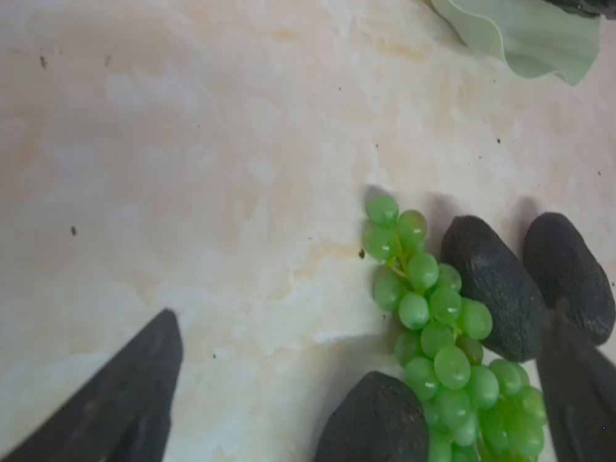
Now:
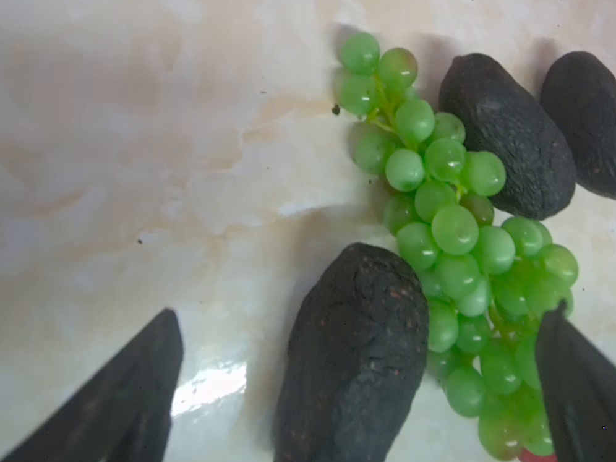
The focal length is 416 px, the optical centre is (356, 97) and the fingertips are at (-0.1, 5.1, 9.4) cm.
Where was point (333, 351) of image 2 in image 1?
out of view
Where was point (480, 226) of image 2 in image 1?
[472, 365]
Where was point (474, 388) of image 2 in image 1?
out of view
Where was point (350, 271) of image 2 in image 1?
[371, 396]
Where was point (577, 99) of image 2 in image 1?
[551, 256]
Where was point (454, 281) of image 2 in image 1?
[450, 412]
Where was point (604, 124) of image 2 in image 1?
[573, 281]
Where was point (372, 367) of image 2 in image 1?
out of view
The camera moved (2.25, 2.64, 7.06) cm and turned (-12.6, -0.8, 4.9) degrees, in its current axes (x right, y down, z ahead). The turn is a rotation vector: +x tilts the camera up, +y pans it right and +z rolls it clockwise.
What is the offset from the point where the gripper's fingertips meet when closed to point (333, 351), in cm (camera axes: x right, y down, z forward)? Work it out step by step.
Match in image 1: out of view, so can't triangulate
Depth ≈ 14.8 cm
Right of the camera ≈ -0.8 cm
Down from the camera ≈ 8.4 cm
Offset = (right, down, depth) - fingertips = (-0.8, 8.4, 14.8) - (-0.1, 5.1, 9.4) = (-0.7, 3.3, 5.4) cm
If I closed now, would that point be between the fingertips? no
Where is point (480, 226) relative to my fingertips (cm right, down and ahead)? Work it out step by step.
Match in image 1: (472, 365)
Lens distortion: small, but non-square pixels can throw off triangulation
Depth ≈ 18.8 cm
Right of the camera ≈ 5.6 cm
Down from the camera ≈ 5.4 cm
Offset = (right, down, depth) - fingertips = (5.6, 5.4, 18.8) - (-0.1, 5.1, 9.4) = (5.7, 0.3, 9.4) cm
If I closed now, would that point be between the fingertips? no
